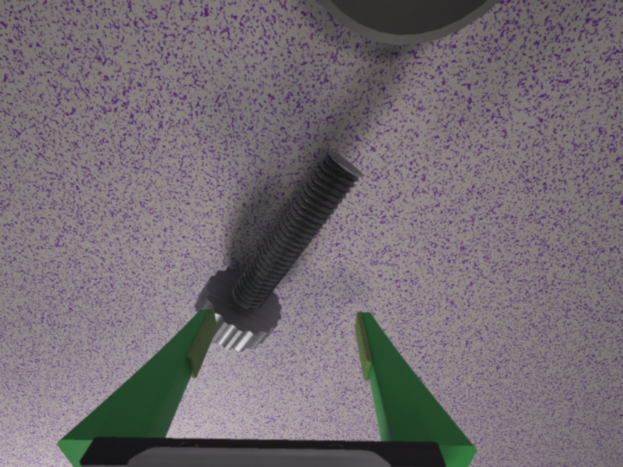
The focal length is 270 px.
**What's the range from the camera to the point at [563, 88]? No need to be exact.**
The point at [563, 88] sits about 127 mm away.

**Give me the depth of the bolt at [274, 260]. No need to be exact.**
Its depth is about 136 mm.

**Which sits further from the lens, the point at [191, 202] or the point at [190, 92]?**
The point at [191, 202], it's more distant.

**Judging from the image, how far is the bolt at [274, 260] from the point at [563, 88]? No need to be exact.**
It comes to 160 mm.

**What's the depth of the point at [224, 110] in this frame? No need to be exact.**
Estimated at 136 mm.

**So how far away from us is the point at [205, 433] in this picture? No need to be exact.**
I'd estimate 265 mm.

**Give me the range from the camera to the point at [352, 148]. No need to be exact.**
Looks like 142 mm.

